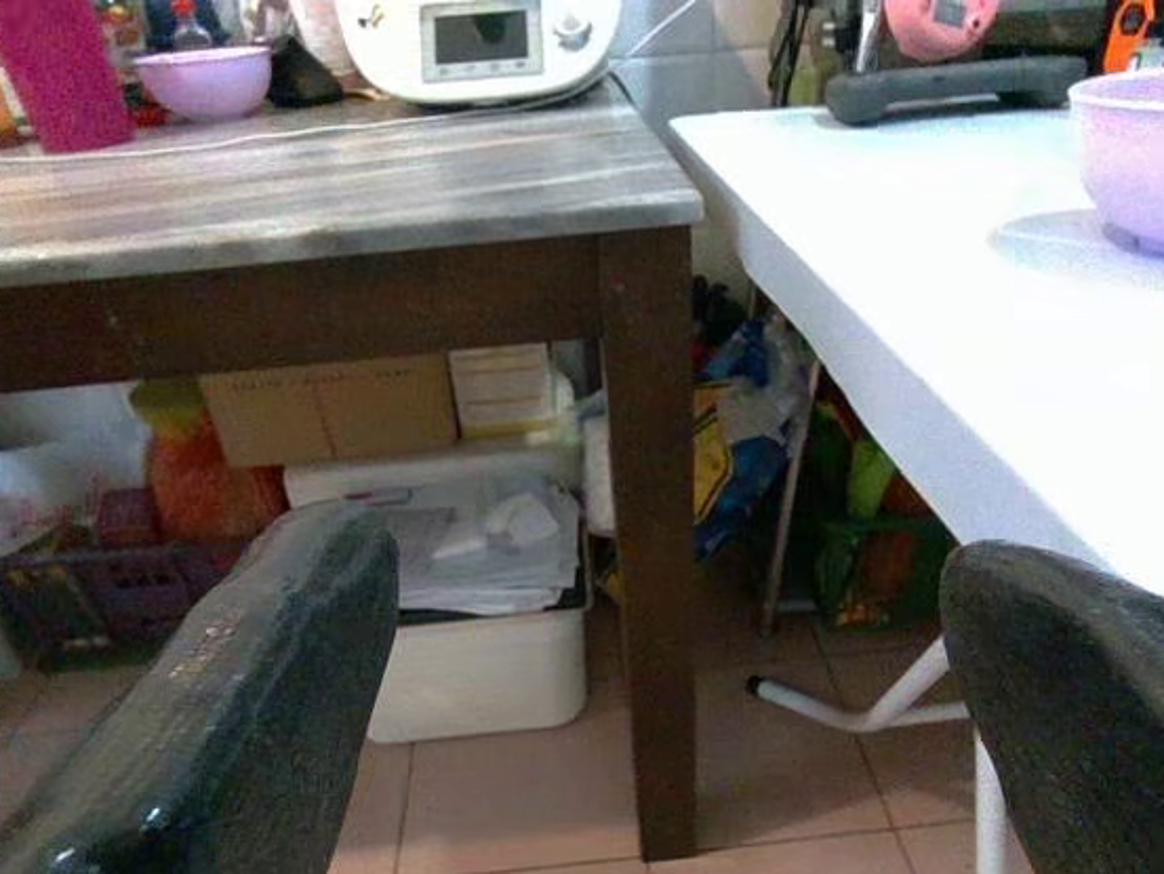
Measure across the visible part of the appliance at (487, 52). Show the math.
Actual span: about 24.2 cm
Edges: (350, 52), (607, 52)
Span in the image = 607 - 350 = 257 px
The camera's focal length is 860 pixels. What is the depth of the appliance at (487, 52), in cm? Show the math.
Depth = focal length * actual span / span in the image = 860 * 24.2 / 257 = 81.0 cm
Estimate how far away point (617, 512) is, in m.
0.654
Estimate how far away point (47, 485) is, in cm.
109.9
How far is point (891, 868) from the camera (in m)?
0.890
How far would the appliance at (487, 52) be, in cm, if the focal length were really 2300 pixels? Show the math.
Depth = focal length * actual span / span in the image = 2300 * 24.2 / 257 = 216.6 cm
